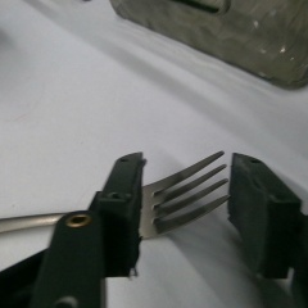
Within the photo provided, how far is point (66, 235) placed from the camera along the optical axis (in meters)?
0.062

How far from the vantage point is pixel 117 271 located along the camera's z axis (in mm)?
71

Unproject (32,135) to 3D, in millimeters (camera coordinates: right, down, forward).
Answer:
(-74, -11, 171)

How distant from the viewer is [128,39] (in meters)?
0.184

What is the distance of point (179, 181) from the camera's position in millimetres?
118

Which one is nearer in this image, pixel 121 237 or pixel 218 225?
pixel 121 237

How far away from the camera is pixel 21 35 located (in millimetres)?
241

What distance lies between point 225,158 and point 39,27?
0.671 feet

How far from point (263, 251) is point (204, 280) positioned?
3.9 centimetres

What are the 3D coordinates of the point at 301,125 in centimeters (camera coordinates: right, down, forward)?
(6.2, -1.2, 11.5)

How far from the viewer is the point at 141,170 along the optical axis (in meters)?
0.091

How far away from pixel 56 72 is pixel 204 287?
166 mm

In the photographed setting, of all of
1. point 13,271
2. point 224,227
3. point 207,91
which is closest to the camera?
point 13,271

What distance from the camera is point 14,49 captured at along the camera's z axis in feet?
0.762

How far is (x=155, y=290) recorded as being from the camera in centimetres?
10.4

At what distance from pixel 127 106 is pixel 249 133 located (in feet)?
0.222

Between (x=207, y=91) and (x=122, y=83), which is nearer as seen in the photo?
(x=207, y=91)
